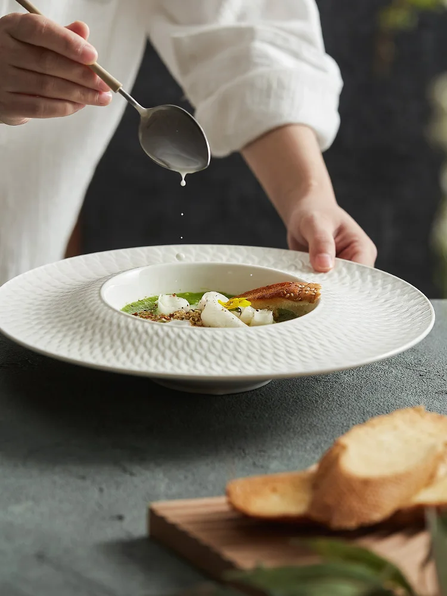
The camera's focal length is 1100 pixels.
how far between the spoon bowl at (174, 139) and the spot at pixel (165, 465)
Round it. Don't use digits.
thirty-one centimetres

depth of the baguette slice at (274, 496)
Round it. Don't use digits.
fifty-three centimetres

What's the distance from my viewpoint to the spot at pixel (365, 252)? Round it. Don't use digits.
eighty-seven centimetres

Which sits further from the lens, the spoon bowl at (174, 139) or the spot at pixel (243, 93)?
the spot at pixel (243, 93)

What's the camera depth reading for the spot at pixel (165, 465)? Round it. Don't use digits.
sixty centimetres

